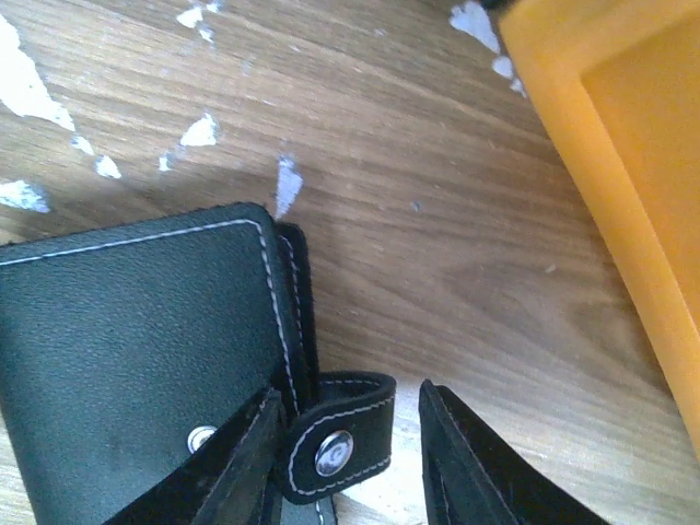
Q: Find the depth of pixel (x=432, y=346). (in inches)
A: 4.5 in
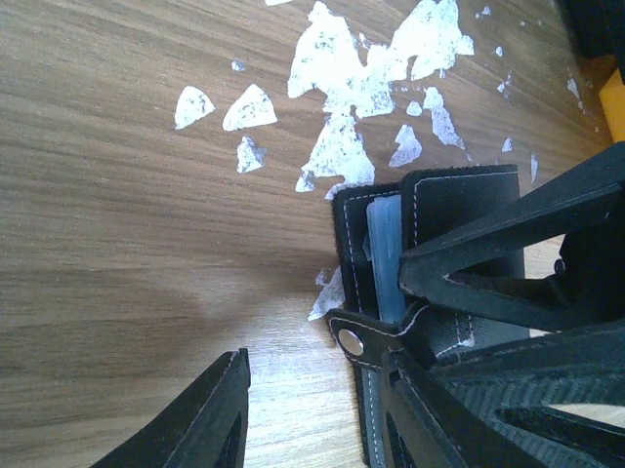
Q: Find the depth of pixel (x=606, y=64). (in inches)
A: 8.9 in
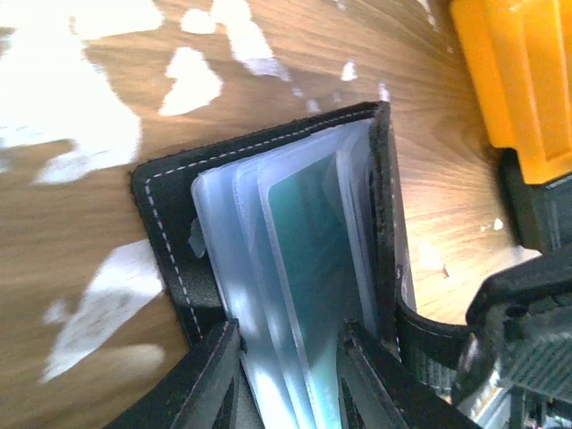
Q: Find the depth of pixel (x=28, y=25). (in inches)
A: 2.6 in
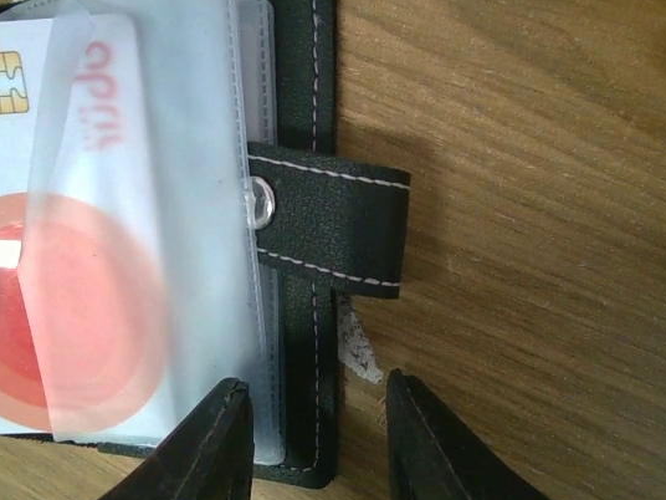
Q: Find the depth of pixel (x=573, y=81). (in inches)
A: 3.3 in
